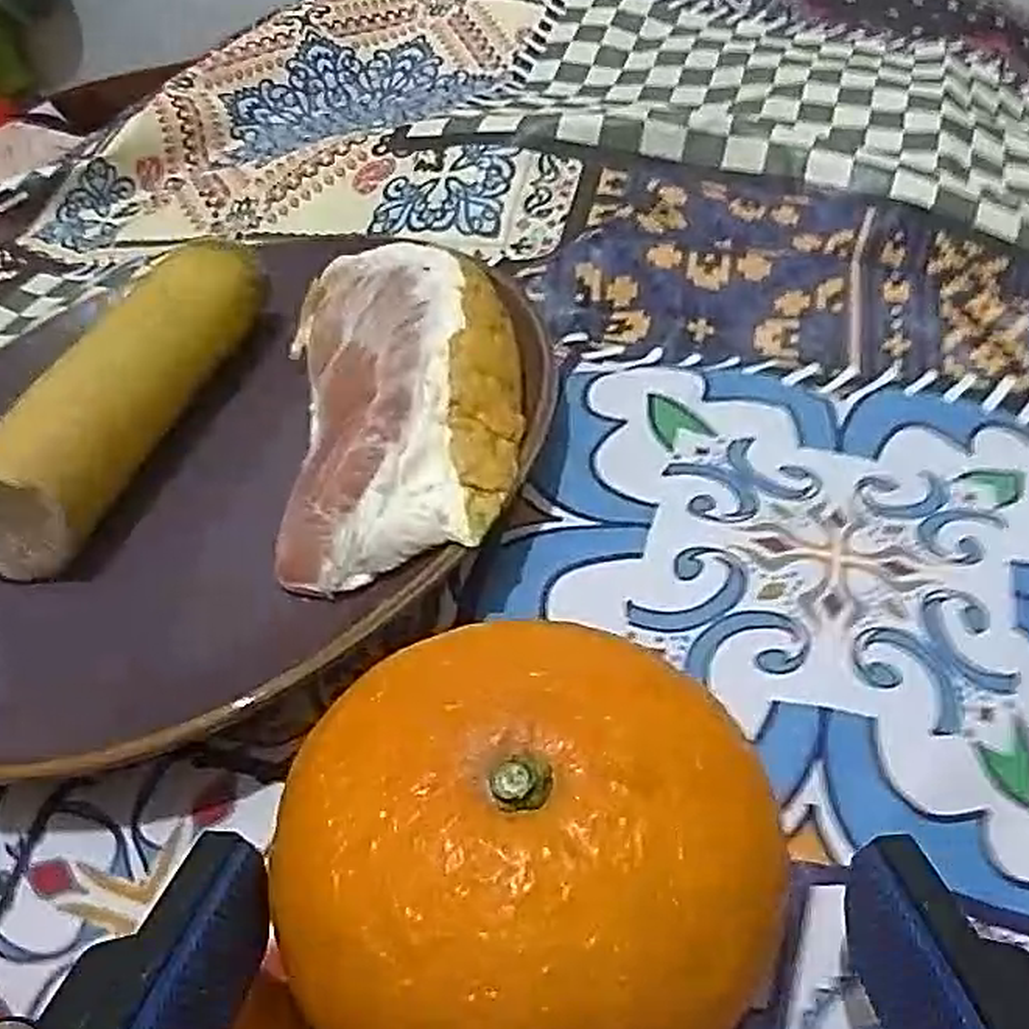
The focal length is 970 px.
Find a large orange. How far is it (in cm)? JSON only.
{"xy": [531, 856], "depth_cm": 9.6}
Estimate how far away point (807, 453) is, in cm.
20.7
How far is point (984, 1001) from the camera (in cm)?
7.8
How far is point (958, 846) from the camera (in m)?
0.146
